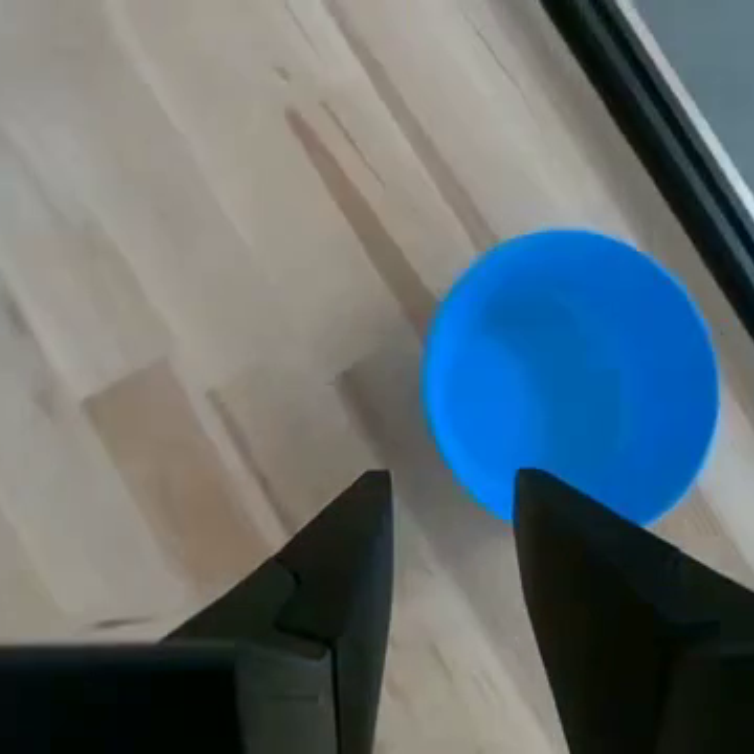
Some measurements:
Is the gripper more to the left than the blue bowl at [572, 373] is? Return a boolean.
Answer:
true
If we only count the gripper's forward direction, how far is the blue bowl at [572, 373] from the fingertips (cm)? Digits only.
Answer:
19.6
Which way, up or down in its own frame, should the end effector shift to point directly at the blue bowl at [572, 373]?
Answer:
down
